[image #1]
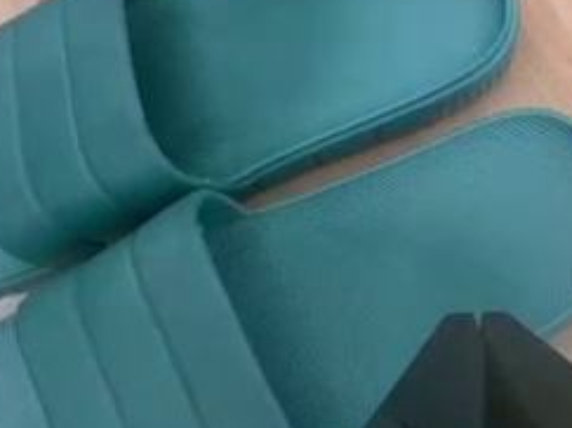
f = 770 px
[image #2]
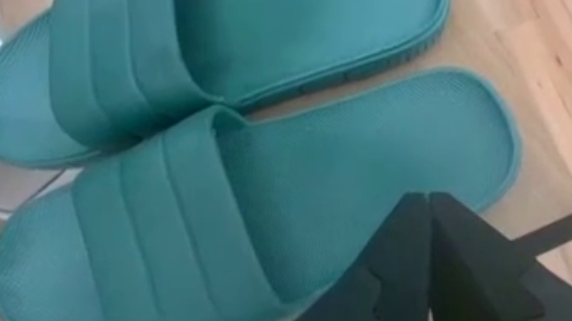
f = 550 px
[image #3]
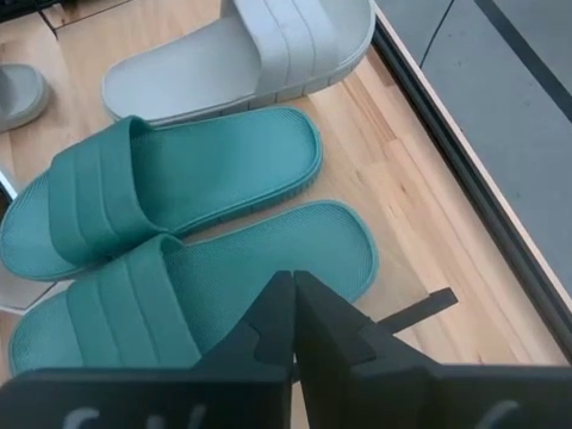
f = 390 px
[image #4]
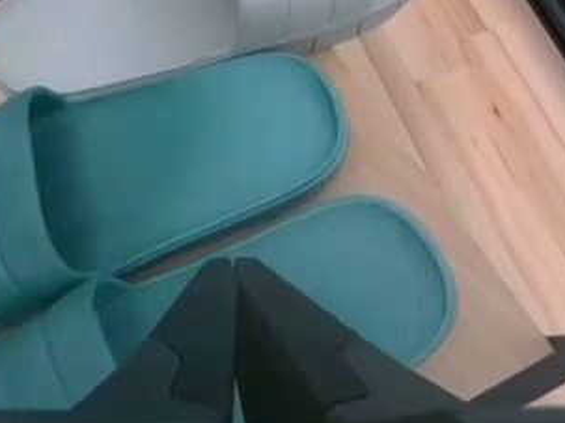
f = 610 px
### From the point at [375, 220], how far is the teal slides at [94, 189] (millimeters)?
Between the point at [375, 220] and the teal slides at [94, 189], the distance is 131 millimeters.

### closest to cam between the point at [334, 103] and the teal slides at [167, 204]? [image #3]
Looking at the point at [334, 103] and the teal slides at [167, 204], what sits nearer the lens is the teal slides at [167, 204].

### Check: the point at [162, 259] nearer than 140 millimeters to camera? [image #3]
no

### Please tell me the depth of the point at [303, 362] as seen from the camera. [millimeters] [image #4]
The range from the camera to the point at [303, 362] is 69 millimeters.

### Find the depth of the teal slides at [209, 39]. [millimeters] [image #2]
The distance from the camera to the teal slides at [209, 39] comes out to 298 millimeters.

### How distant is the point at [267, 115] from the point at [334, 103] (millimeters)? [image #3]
The direct distance between the point at [334, 103] and the point at [267, 115] works out to 236 millimeters.

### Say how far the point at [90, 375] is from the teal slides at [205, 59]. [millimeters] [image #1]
The distance of the point at [90, 375] from the teal slides at [205, 59] is about 129 millimeters.

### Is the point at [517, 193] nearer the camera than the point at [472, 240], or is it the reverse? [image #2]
Comparing the point at [517, 193] with the point at [472, 240], the nearer to the camera is the point at [472, 240].

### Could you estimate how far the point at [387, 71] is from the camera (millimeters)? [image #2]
The distance from the camera to the point at [387, 71] is 286 millimeters.

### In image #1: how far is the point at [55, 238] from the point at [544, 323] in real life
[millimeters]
Straight-line distance, the point at [544, 323] to the point at [55, 238]: 170 millimeters.

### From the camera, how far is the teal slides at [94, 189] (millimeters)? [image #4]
Along the camera's viewing axis, the teal slides at [94, 189] are 280 millimeters out.

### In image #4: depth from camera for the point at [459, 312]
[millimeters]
In camera coordinates, the point at [459, 312] has a depth of 286 millimeters.

